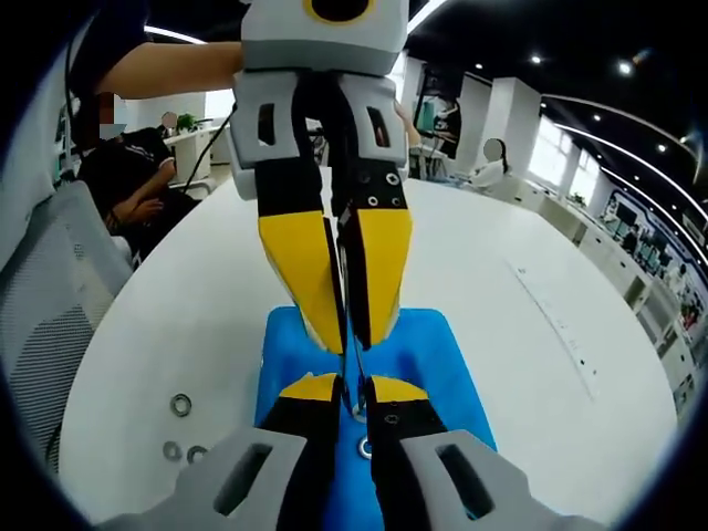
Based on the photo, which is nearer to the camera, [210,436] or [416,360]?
[210,436]

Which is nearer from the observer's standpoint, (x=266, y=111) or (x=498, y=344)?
(x=266, y=111)

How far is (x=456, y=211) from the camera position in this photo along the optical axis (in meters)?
0.521

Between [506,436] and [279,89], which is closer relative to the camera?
[279,89]

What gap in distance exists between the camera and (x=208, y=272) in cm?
23.2

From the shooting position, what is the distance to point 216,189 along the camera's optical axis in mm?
438

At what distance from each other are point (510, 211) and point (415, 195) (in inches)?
15.79

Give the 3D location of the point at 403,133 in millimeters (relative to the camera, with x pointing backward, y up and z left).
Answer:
(-93, 63, -21)

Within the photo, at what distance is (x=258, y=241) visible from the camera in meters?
0.295

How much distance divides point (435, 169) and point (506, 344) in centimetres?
234.0

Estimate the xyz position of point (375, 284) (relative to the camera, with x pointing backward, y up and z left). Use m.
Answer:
(-0.078, -0.005, -0.006)

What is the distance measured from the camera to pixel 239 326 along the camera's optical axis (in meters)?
0.186

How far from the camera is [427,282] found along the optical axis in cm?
27.9

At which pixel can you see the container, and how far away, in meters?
[431,366], 0.157 meters

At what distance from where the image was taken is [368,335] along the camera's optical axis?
0.079 metres

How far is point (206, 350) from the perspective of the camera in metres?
0.159

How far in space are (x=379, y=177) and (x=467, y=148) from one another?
4.617 metres

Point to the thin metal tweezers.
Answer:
(360, 363)

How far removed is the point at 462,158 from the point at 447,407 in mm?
4586
